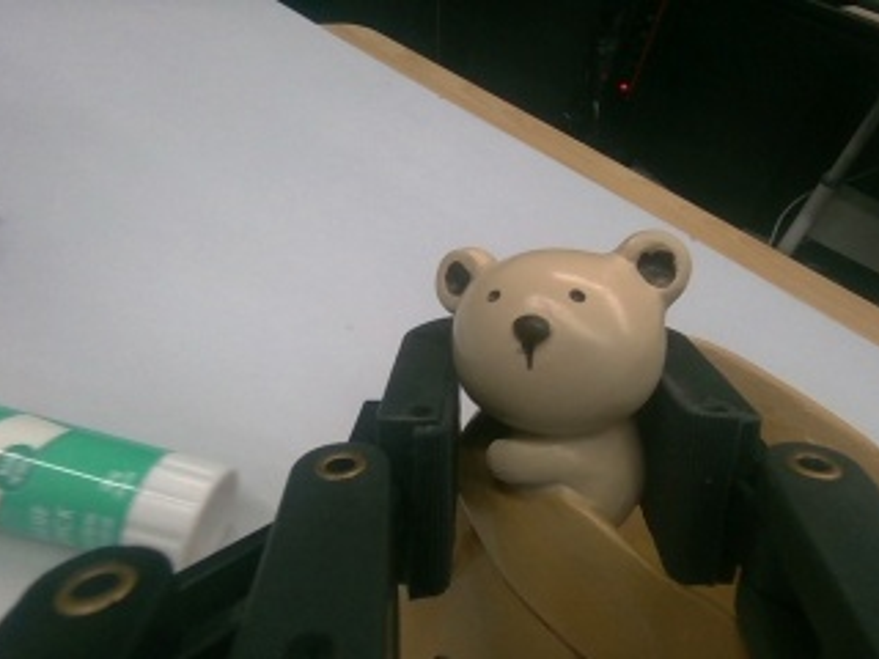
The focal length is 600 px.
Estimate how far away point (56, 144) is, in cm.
25.4
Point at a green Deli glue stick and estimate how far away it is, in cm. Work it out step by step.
Location: (31, 476)
Opposite edges: (41, 539), (66, 427)
Size in the image = √((66 - 41)² + (539 - 427)²) = 115 px
Physical size ≈ 2.4 cm
Distance = focal length × physical size / size in the image = 600 × 2.4 / 115 = 12.5 cm
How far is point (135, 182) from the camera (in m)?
0.25
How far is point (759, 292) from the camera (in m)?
0.31
